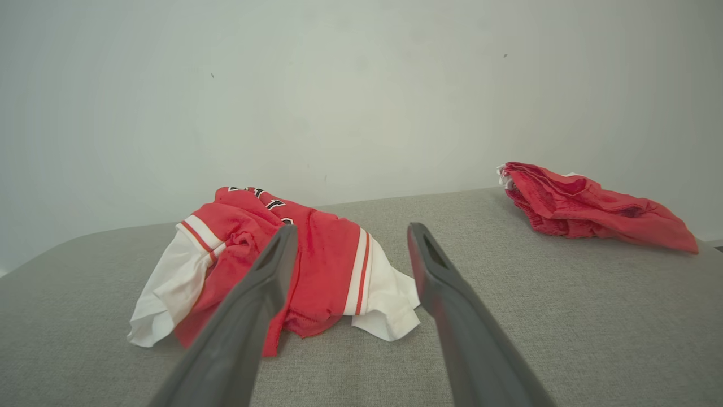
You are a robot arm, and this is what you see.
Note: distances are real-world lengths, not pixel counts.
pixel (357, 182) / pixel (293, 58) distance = 27.7 centimetres
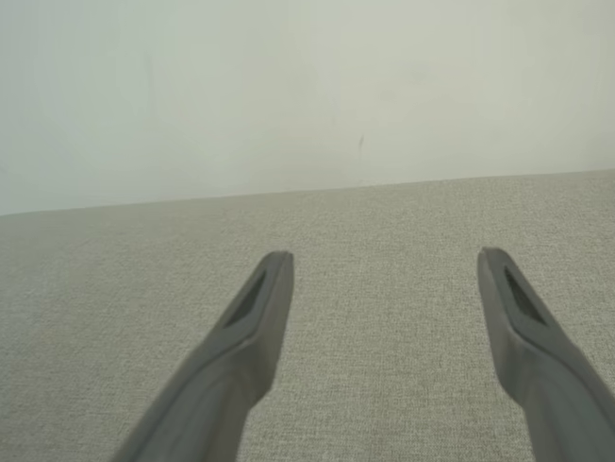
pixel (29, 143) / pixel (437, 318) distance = 72.8 centimetres
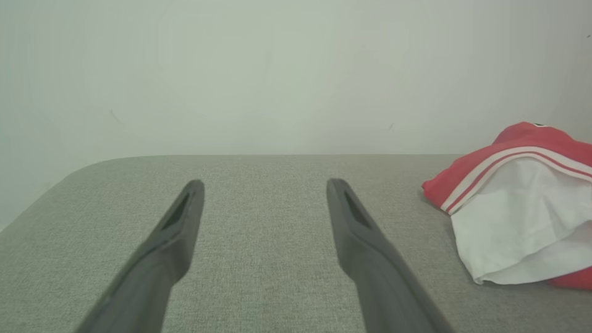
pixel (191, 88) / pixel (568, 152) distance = 55.9 centimetres
